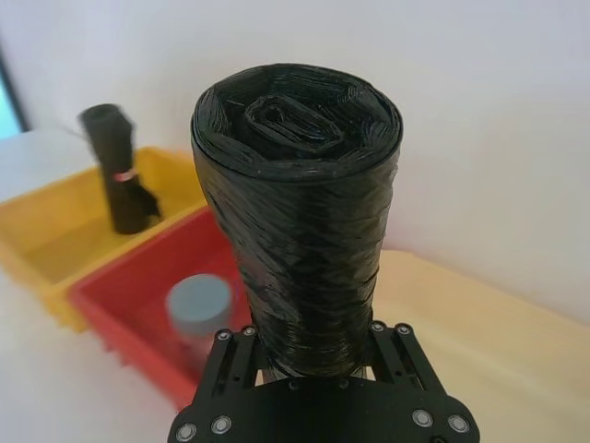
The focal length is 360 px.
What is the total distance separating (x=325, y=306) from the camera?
0.102 metres

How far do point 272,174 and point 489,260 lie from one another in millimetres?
316

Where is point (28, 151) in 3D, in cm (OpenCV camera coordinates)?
(-47.5, -12.4, 63.5)

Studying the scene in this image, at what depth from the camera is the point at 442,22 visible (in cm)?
25.5

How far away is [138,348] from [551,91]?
0.338 m

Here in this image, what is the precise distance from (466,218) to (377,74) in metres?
0.147

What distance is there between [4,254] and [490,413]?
18.29 inches

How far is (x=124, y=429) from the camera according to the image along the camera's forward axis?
11.41 inches

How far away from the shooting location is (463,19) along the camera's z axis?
0.246 m

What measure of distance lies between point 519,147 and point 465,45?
8.3 cm

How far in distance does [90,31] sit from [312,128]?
572 mm

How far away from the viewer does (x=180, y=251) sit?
1.298 ft

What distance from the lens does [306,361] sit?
12.5cm

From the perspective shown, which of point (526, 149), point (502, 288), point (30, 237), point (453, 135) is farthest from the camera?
point (30, 237)

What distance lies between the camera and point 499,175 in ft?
0.929

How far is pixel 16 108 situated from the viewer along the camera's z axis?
2.605ft

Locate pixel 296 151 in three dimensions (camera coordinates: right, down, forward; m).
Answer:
(0.000, -0.019, 0.097)

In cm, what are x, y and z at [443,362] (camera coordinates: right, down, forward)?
(14.1, 13.5, 34.5)

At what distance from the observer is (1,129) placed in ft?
2.605

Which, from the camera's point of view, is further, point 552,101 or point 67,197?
point 67,197

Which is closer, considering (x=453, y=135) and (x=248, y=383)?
(x=248, y=383)

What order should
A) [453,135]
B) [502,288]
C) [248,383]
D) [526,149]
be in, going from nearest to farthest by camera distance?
[248,383], [526,149], [453,135], [502,288]

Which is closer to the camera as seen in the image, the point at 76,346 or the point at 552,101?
the point at 552,101
